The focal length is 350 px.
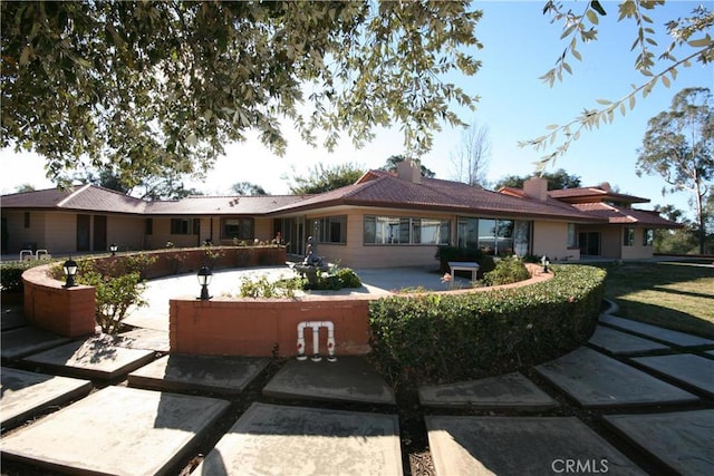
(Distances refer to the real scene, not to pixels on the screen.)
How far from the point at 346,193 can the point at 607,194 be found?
22.7m

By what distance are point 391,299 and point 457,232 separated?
13.5 m

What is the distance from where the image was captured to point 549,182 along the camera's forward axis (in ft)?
141

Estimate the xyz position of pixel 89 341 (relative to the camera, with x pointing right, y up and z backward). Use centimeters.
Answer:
(-340, -132, -441)

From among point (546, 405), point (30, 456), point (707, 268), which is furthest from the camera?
point (707, 268)

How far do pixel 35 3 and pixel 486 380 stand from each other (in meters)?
5.09

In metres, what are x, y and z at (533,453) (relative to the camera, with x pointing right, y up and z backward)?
(1.23, -1.49, -2.40)

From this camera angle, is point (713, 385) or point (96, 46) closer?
point (713, 385)

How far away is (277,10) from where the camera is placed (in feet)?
9.39

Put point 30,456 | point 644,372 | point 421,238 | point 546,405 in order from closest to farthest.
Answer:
1. point 30,456
2. point 546,405
3. point 644,372
4. point 421,238

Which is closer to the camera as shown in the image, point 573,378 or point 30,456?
point 30,456

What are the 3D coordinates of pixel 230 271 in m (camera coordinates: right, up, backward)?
(-4.77, -1.26, -13.08)

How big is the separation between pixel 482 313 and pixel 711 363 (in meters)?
3.10

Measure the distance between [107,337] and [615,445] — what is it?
5.63m

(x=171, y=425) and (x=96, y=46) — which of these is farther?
(x=96, y=46)

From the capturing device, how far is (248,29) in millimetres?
3576

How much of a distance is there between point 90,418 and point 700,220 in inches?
1866

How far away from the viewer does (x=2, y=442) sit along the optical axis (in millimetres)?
2422

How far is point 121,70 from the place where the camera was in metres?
4.65

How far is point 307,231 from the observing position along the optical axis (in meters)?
18.6

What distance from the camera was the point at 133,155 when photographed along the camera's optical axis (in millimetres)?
5402

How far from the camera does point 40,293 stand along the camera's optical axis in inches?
195

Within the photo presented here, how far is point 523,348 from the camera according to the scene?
12.6ft
